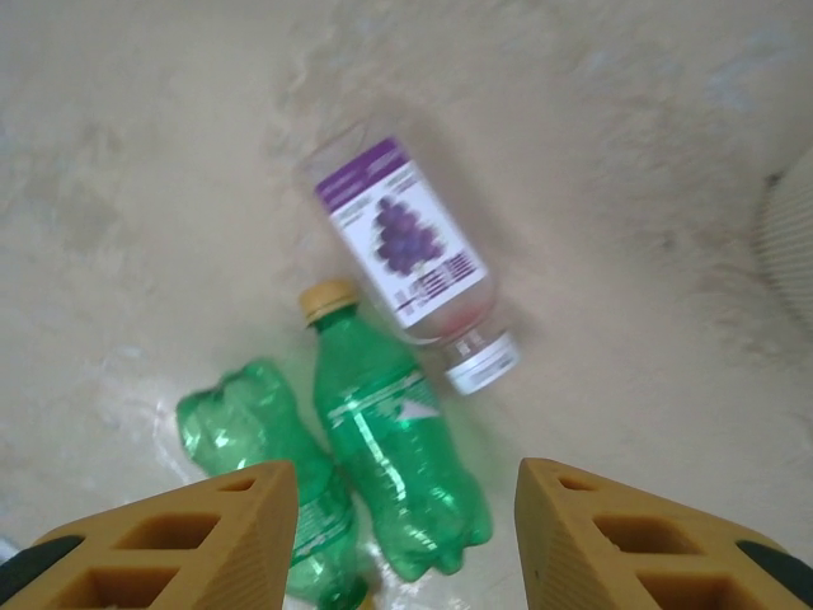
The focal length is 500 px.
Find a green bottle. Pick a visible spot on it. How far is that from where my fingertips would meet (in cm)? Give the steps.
Where the fingertips would meet: pixel (407, 482), depth ≈ 9.4 cm
Green bottle: pixel (388, 432), depth ≈ 24.5 cm
Ahead = object depth - fingertip depth = 24.5 - 9.4 = 15.1 cm
Right of the fingertips ≈ -0.8 cm
Down from the fingertips ≈ 3.0 cm
Straight-line distance = √(ahead² + right² + down²) = √(15.1² + (-0.8)² + 3.0²) = 15.4 cm
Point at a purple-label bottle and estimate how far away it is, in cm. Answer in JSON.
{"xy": [409, 254], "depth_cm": 26.7}
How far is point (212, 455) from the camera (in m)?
0.254
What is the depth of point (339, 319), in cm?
26.9
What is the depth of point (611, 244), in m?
0.300
